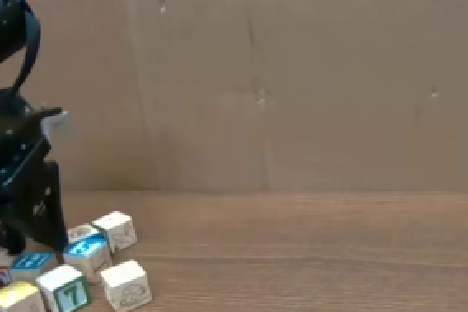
Width-wise, the butterfly cube seen at (126, 284) comes in at 35 mm.
Relative to the camera, the butterfly cube seen at (126, 284) sits at a depth of 440 mm.
The blue-faced cube seen at (63, 283) has a depth from the camera of 441 mm.
